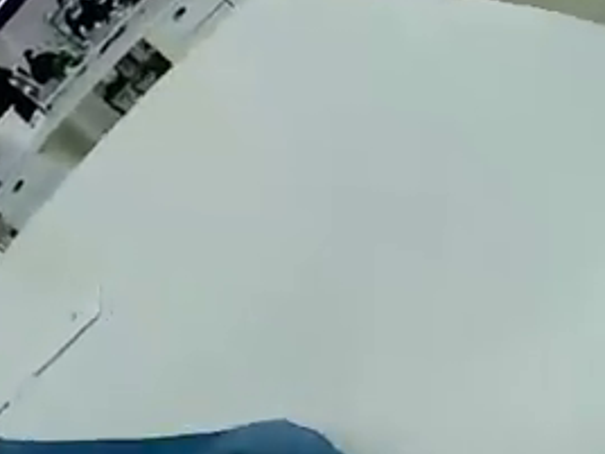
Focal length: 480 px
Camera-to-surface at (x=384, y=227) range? 0.281 m
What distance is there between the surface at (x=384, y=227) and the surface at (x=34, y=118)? 2.656 m
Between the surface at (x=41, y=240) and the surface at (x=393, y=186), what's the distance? 0.741 m
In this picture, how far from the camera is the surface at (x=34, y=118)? 2.352 m
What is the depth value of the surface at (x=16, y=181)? 2.018 m
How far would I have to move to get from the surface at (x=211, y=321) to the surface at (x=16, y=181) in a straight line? 2.158 m
